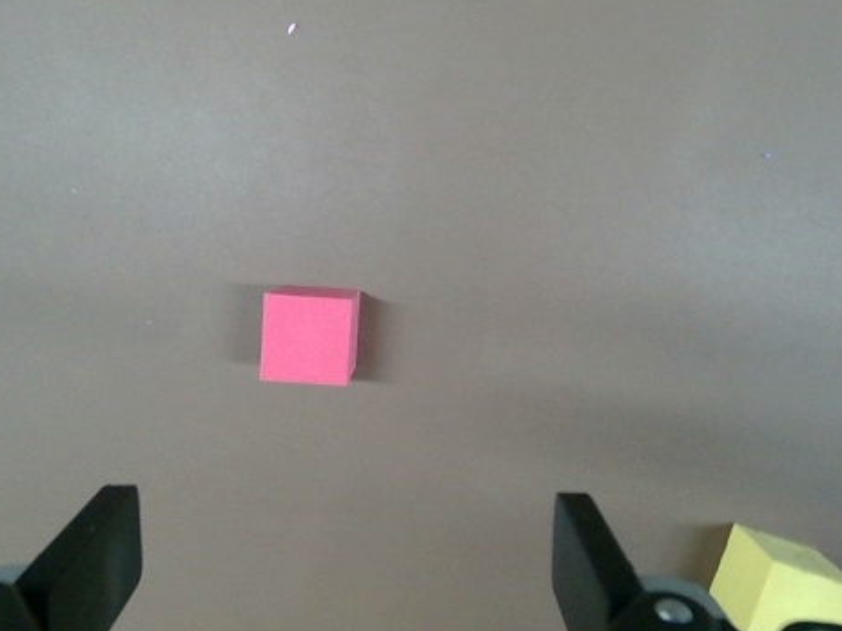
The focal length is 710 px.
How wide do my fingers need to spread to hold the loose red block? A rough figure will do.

6 centimetres

